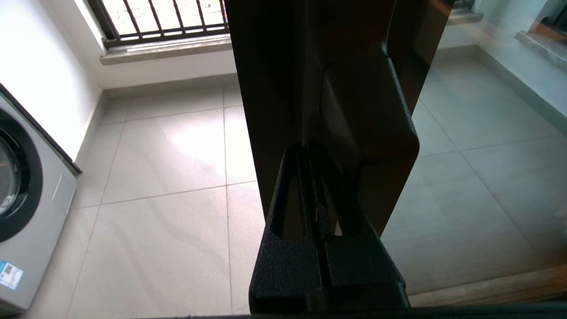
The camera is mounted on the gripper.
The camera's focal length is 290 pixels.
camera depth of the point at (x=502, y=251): 120.7 cm
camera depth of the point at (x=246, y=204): 139.8 cm
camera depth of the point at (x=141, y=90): 208.7 cm
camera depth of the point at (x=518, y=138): 156.7 cm
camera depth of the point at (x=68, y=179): 146.4 cm
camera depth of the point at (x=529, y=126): 162.5 cm
